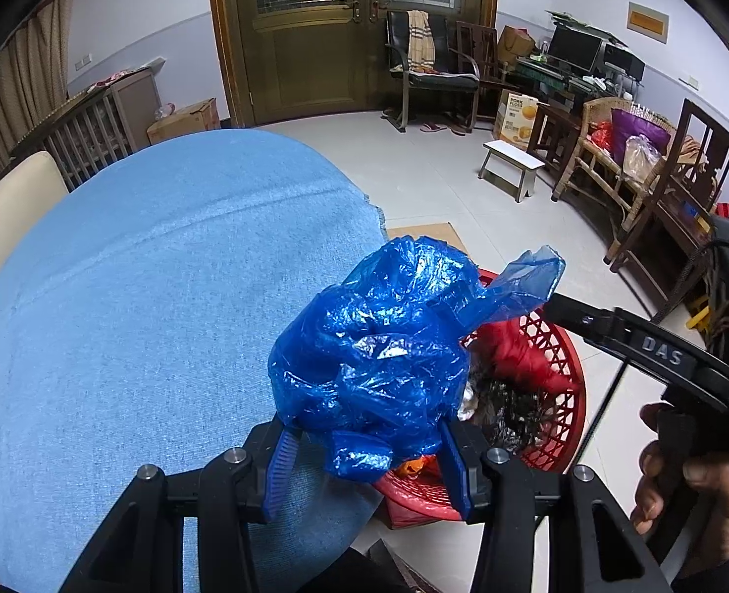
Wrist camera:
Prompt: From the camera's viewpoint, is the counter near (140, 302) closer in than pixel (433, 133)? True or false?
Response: true

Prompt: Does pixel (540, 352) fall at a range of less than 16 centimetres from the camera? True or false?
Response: false

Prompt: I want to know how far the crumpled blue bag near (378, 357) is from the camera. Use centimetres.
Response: 8.3

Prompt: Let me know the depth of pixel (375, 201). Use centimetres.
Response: 137.6

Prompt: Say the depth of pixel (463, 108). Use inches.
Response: 82.2

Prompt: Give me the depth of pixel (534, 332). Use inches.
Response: 11.7

